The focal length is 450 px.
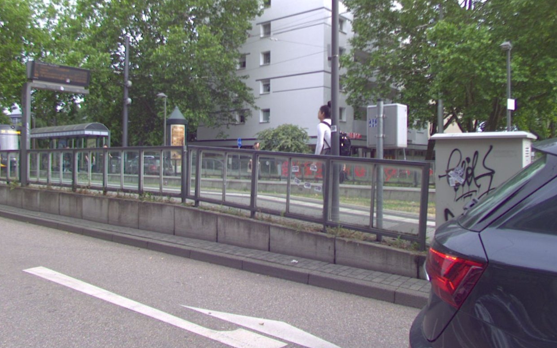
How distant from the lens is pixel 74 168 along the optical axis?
30.8ft

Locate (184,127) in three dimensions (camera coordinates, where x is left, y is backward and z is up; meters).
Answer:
(7.00, -32.65, 3.39)

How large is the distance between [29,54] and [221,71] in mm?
24242

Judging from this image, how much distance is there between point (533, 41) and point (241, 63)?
88.6 ft

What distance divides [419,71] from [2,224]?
33862mm

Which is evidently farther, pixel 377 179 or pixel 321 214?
pixel 321 214

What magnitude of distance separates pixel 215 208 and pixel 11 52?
4163cm

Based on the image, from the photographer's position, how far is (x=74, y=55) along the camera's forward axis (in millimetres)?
33673

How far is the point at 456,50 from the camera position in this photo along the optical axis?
24.9 m

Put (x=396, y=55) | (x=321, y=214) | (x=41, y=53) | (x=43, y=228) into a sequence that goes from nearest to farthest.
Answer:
(x=321, y=214) < (x=43, y=228) < (x=396, y=55) < (x=41, y=53)

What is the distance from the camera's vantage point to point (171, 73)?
34.2m

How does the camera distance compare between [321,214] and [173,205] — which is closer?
[321,214]

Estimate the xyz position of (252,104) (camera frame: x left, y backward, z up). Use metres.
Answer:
(2.46, -40.80, 6.26)

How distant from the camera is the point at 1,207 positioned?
37.3ft

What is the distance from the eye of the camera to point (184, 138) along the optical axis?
107 feet

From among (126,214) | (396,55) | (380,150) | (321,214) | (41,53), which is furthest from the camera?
(41,53)

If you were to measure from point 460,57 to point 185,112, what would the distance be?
21.1m

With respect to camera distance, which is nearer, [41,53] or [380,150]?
[380,150]

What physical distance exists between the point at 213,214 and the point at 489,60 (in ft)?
81.2

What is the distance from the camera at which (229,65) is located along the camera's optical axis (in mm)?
36837

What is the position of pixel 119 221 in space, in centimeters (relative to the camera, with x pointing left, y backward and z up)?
(297, -817, -86)

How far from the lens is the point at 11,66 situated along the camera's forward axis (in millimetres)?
37394

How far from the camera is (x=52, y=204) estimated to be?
975 centimetres
